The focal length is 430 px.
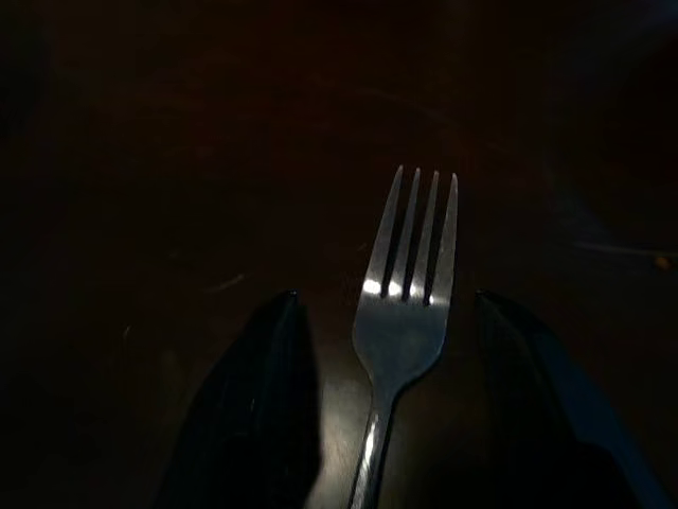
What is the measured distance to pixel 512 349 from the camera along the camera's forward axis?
0.084 metres

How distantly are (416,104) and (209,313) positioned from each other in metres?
0.100

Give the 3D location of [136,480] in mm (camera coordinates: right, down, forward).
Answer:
(-44, 49, 92)

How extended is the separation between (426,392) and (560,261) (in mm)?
53

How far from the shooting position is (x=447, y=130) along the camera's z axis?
0.472 feet

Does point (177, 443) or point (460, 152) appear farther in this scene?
point (460, 152)

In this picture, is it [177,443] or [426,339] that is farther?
[426,339]

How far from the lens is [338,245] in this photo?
0.122 meters

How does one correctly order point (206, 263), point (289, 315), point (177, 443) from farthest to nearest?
point (206, 263) → point (289, 315) → point (177, 443)

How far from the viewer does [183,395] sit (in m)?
0.102

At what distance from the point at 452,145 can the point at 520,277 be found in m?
0.050

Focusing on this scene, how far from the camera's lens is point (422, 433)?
0.096 meters

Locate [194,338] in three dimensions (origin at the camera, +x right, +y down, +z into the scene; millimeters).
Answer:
(-37, 22, 109)

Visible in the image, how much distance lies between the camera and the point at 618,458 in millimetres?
61

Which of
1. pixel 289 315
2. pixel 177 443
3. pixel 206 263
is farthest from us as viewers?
pixel 206 263

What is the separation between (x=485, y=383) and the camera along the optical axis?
3.89 inches

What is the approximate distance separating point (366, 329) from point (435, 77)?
104 millimetres

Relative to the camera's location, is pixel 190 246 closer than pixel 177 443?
No

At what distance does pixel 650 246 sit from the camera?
0.119m

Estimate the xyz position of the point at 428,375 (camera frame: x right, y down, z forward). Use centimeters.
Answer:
(2.1, 3.0, 10.2)

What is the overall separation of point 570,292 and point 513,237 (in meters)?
0.021

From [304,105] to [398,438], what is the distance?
11.3 cm

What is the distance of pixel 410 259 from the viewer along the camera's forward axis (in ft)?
0.377
